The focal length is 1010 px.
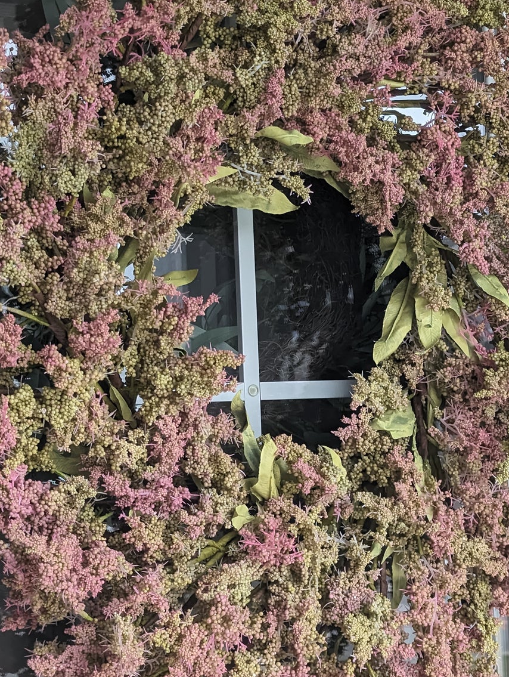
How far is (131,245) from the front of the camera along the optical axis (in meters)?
1.06

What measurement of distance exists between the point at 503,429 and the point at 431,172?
1.06 feet

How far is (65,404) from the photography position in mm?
987

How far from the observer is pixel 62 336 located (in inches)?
40.3

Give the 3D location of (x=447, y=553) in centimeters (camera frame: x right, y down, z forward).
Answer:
(22, 25, 117)

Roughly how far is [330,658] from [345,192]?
53 cm

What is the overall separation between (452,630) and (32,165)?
2.29 ft

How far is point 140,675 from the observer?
1.07 m

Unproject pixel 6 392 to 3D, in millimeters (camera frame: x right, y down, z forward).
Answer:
(-242, 52, 1001)

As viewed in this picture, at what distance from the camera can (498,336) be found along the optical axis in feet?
3.97

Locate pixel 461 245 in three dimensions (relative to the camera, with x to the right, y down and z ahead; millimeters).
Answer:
(244, -110, 1173)

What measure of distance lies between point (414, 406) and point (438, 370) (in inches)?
2.2

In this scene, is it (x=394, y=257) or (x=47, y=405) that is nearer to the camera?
(x=47, y=405)

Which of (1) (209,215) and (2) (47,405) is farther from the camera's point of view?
(1) (209,215)

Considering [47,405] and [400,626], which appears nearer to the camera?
[47,405]

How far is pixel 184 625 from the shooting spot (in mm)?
1038

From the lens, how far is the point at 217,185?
43.7 inches

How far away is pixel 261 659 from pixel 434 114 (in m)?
0.66

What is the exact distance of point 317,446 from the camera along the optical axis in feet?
4.07

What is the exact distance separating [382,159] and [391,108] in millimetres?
97

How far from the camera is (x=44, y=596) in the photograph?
101 cm
